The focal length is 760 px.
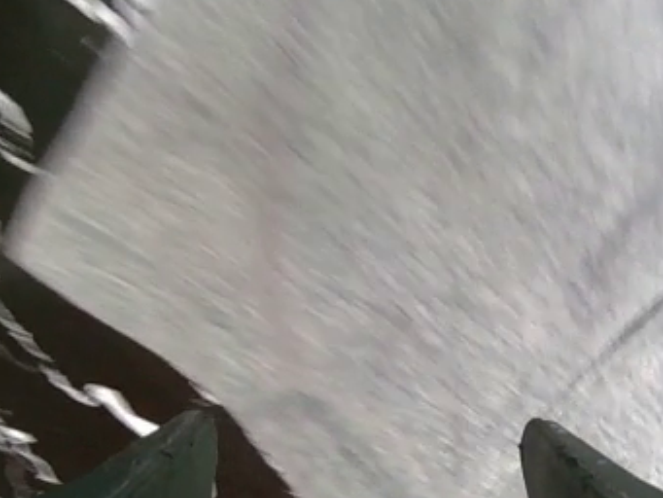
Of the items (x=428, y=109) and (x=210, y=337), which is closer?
(x=428, y=109)

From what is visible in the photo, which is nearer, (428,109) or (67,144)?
(428,109)

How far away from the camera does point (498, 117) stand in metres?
0.178

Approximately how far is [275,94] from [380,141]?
0.028 m

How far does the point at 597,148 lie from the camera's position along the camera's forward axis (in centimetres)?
17.3

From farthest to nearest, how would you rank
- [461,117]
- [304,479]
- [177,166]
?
[304,479] → [177,166] → [461,117]

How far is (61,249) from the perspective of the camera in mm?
232

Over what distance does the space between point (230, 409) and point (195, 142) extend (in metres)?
0.083

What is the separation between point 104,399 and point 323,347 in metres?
0.083

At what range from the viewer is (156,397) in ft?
0.798

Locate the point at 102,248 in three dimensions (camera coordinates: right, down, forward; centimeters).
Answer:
(-6.7, 0.0, 22.7)

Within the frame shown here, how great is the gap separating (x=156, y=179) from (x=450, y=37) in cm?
8.8

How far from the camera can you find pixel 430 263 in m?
0.196

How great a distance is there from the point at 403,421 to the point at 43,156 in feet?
0.416

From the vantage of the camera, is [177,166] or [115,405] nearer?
[177,166]

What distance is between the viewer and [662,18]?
160 mm

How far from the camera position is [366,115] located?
0.188 m

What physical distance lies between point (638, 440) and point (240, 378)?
11.6 centimetres

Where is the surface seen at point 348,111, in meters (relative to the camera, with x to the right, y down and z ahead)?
(0.004, -0.033, 0.188)

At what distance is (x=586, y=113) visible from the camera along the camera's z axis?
0.171 meters

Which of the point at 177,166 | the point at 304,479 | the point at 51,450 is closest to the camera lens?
the point at 177,166

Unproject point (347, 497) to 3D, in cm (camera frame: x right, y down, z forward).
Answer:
(0.5, 7.9, 23.5)

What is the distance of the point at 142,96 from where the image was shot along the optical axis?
0.672ft
